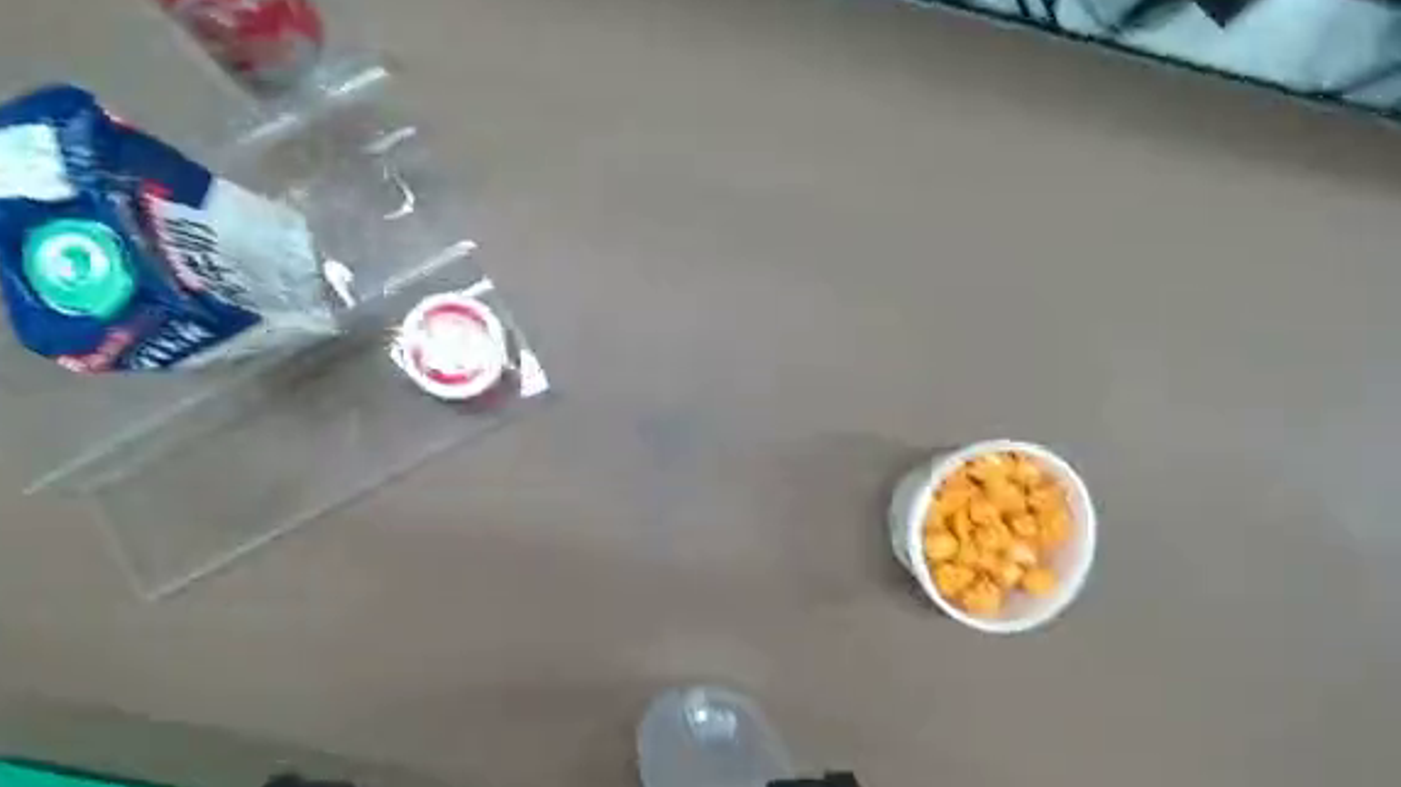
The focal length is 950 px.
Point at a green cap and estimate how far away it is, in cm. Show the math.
Position in the image: (72, 260)
Opposite edges: (25, 270), (128, 270)
Size in the image = 128 − 25 = 103 px
Actual size ≈ 3.4 cm
Depth = focal length × actual size / size in the image = 950 × 3.4 / 103 = 31.4 cm
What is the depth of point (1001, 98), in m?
0.622
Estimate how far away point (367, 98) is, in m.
0.597
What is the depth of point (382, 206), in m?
0.602
